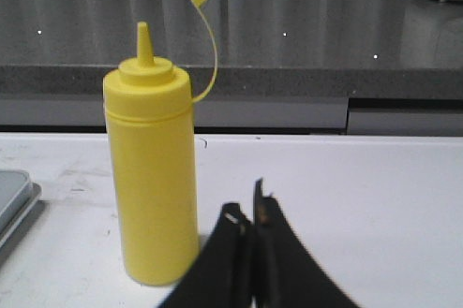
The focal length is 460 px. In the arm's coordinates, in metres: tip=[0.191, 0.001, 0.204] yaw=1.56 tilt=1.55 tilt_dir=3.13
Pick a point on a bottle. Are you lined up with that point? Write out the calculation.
Bottle: at (148, 102)
Where the gripper would land, going straight down: below the image
Error right in the image ≈ -0.068 m
Error up in the image ≈ 0.190 m
Image right, in the arm's axes = (cos(yaw), sin(yaw)) = (cos(1.56), sin(1.56)) = (0.011, 1.000)
Image up, in the arm's axes = (-sin(yaw), cos(yaw)) = (-1.000, 0.011)
Move = error right × image right + error up × image up = -0.068 × (0.011, 1.000) + 0.190 × (-1.000, 0.011) = (-0.191, -0.066) m
New position = tip + move = (0.191, 0.001) + (-0.191, -0.066) = (0.000, -0.065) m
Distance to move = √((-0.191)² + (-0.066)²) = 0.202 m
Lined up (within 0.02 m)? 0.202 ≥ 0.02, so no
